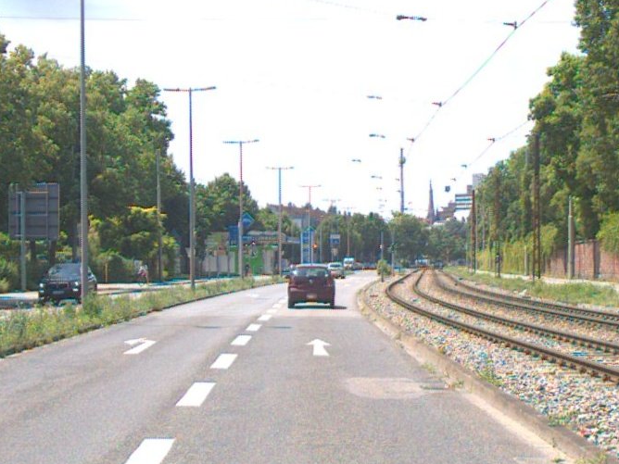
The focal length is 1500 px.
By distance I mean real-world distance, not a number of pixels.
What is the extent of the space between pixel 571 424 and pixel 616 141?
59.7 m

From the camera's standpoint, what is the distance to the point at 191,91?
65727 mm

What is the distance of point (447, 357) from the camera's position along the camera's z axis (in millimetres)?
22474

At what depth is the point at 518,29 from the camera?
2876 cm

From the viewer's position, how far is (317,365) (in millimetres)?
22660

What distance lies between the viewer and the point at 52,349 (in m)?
26.4

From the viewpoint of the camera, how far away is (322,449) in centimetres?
1231

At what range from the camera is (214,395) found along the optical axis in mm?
17660

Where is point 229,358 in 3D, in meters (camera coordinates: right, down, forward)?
(-1.29, 1.96, 24.18)

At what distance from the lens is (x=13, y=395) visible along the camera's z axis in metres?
17.4

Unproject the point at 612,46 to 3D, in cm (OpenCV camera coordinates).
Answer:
(1431, -832, 7059)

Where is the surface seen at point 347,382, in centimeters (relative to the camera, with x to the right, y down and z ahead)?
(50, 189, 1955)

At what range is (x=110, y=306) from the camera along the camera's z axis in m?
40.0
